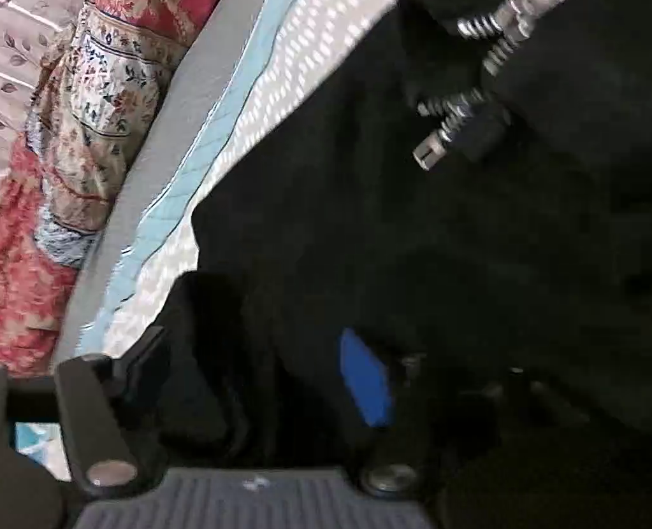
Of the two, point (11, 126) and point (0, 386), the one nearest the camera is point (0, 386).
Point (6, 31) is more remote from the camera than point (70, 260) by 0.24 metres.
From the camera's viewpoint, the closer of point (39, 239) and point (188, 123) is point (188, 123).
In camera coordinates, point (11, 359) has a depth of 0.83 metres.
